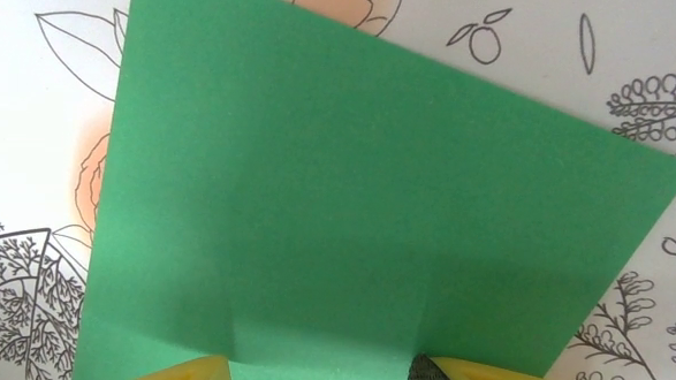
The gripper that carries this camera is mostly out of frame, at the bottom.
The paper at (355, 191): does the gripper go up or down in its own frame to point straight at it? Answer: up
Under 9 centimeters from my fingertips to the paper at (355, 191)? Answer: yes
